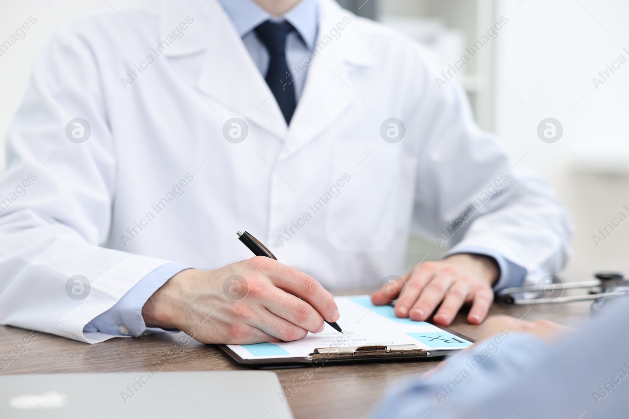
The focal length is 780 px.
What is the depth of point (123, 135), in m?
1.014
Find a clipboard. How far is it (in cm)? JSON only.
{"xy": [348, 346], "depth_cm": 65.3}
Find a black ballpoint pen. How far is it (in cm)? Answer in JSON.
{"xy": [267, 252], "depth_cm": 73.5}
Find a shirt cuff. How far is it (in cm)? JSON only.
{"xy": [133, 306], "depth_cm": 72.5}
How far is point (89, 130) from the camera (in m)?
0.983
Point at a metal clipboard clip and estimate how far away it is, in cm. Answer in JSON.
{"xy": [367, 352], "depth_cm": 64.1}
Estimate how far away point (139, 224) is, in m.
1.023
